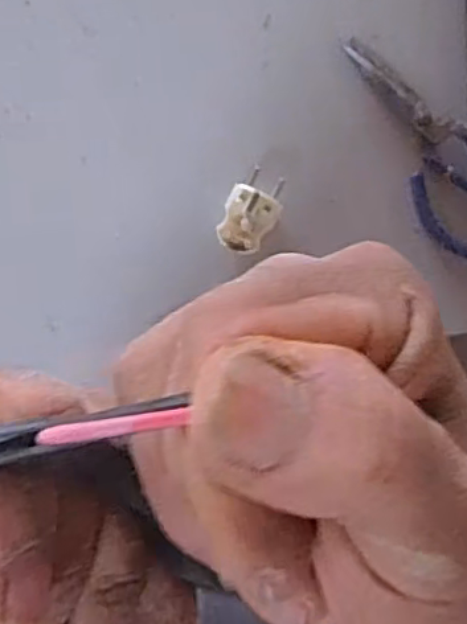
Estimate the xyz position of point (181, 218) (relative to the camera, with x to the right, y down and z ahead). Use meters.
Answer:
(-0.038, -0.070, 0.543)

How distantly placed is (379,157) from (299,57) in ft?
0.316

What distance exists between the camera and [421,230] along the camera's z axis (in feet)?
1.703

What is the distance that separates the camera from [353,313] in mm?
148

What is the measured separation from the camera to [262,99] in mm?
533

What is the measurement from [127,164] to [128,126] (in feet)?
0.095

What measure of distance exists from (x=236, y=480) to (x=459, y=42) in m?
0.483

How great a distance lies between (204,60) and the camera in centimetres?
53.4

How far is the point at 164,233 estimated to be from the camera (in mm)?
544

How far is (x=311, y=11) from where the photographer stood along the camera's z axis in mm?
526

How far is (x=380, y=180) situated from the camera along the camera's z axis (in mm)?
521

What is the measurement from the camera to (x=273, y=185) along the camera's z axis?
51.0 centimetres

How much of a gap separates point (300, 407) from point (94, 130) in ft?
1.508

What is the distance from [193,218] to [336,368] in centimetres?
42.4

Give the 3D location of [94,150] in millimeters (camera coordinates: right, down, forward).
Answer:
(-104, -122, 544)

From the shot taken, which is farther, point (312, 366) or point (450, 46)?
point (450, 46)

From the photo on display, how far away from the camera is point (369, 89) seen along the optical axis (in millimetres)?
521

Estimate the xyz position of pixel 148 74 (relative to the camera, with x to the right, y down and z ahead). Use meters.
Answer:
(-0.064, -0.179, 0.538)

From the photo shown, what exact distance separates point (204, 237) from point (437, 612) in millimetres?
416

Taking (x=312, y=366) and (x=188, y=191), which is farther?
(x=188, y=191)
